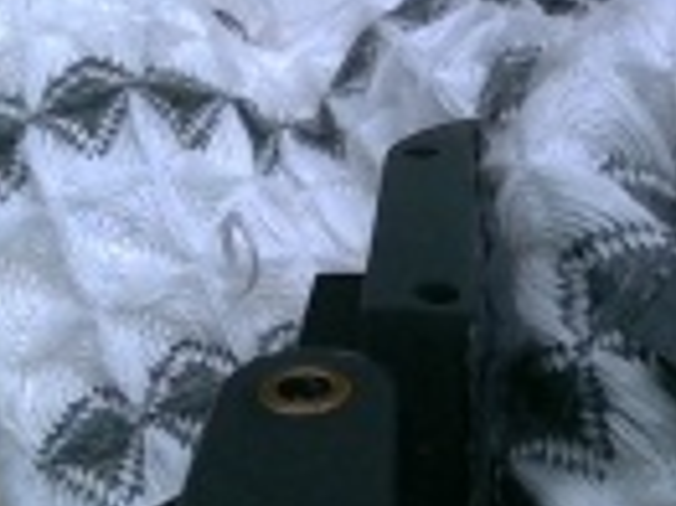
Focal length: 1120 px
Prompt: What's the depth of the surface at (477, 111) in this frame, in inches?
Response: ~4.6 inches

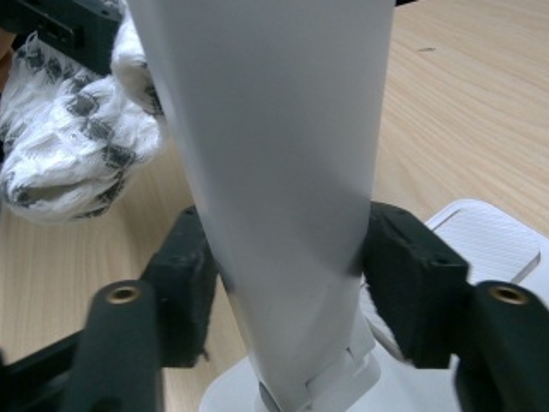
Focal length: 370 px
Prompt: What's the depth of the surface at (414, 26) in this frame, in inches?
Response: ~15.7 inches

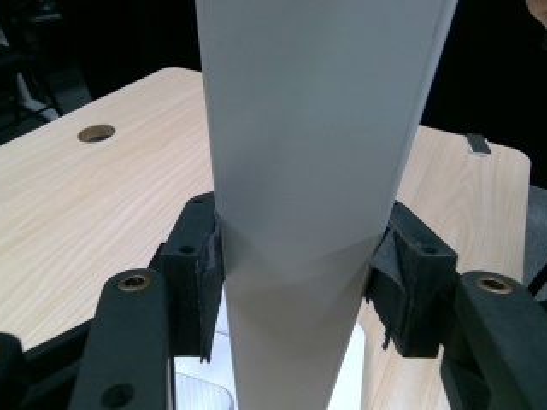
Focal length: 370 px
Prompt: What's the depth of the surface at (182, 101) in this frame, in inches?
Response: ~22.7 inches

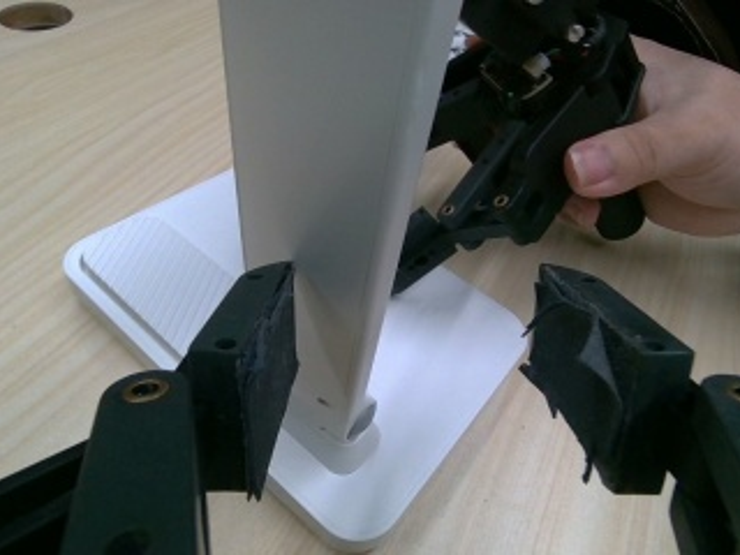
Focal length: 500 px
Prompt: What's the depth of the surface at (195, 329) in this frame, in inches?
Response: ~7.6 inches

